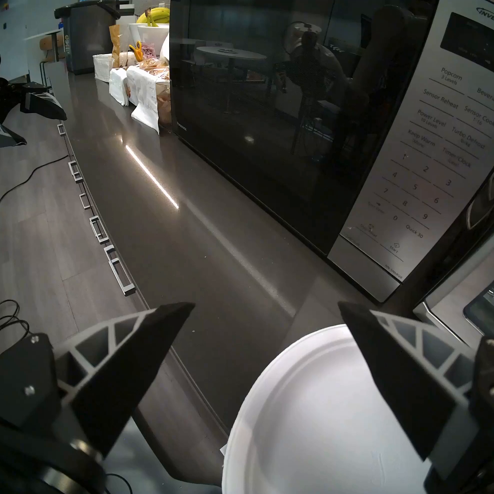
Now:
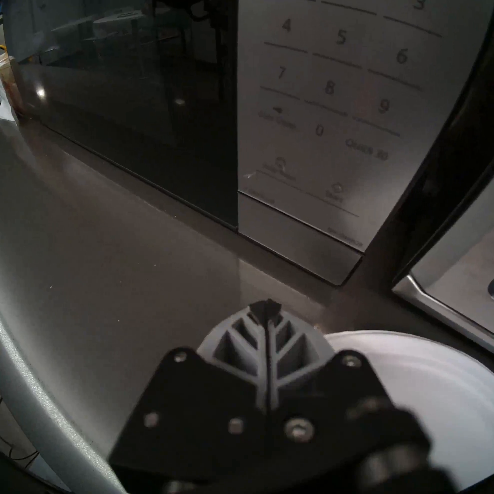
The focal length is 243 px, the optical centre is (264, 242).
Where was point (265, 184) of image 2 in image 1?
[358, 234]
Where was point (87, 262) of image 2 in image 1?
[230, 249]
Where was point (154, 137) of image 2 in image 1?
[295, 191]
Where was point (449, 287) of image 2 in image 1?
[442, 309]
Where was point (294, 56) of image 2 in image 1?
[393, 186]
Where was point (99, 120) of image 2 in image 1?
[254, 167]
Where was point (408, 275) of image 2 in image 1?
[423, 302]
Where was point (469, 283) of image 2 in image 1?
[453, 307]
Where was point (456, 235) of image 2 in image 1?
[449, 280]
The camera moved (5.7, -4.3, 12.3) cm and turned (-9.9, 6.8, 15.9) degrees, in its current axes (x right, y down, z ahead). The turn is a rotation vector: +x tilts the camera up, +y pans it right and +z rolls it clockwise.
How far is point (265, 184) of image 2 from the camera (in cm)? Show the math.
Same point in image 1: (358, 234)
Lens distortion: small
With the camera's turn undone = (358, 234) rotated by (9.9, -6.8, -15.9) degrees = (317, 171)
Disparity in x = 317 - 265 = 52 px
Pixels from centre = 317 - 264 = 53 px
Depth = (focal length · move right - pixels from centre · move ahead) / disparity = (243 · 5.7 - 53 · 12.3) / 52 = (1385.1 - 651.9) / 52 = 733.2 / 52 = 14.1 cm
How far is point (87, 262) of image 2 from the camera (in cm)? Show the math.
Same point in image 1: (230, 249)
Lens distortion: too large to triangulate
Depth by eye ≈ 17.8 cm
